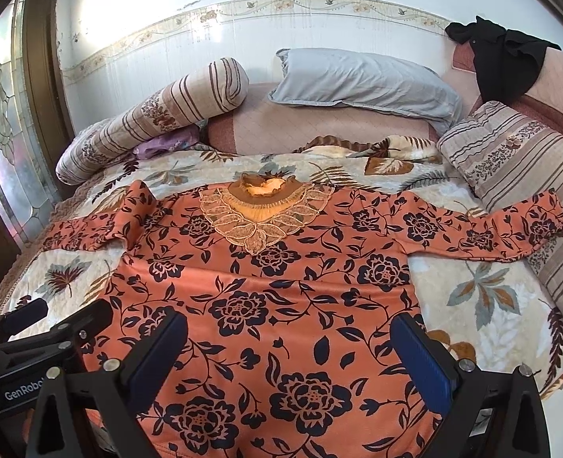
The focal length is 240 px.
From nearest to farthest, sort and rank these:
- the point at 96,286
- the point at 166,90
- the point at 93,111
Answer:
the point at 96,286 → the point at 166,90 → the point at 93,111

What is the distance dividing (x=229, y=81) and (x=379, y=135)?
538 mm

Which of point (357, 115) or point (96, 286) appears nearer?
point (96, 286)

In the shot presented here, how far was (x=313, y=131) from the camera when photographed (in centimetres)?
80.4

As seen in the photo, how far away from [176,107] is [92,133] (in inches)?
14.46

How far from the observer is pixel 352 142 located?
2.602 ft

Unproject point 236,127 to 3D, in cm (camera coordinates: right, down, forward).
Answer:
(-16.3, -36.8, 81.8)

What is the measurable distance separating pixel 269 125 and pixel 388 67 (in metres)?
0.51

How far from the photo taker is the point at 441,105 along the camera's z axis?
2.281 feet

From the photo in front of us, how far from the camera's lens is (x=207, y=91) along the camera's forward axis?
0.64 metres

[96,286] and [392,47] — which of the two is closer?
[96,286]

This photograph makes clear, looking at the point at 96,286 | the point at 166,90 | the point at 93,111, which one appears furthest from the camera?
the point at 93,111

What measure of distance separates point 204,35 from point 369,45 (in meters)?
0.74

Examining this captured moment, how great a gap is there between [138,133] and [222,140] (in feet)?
1.03

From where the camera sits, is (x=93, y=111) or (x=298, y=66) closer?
(x=298, y=66)

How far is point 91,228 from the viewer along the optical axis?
1.449 feet

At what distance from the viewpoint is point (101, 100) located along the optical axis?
0.96m

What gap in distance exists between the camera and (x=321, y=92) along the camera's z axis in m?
0.71

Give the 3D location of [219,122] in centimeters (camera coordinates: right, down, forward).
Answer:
(-22.9, -39.3, 81.8)

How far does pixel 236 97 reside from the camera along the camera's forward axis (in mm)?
688

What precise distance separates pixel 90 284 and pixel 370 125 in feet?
3.00

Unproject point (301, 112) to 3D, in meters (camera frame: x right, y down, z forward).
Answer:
(0.069, -0.408, 0.784)

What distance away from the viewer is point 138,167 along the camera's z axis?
2.232ft
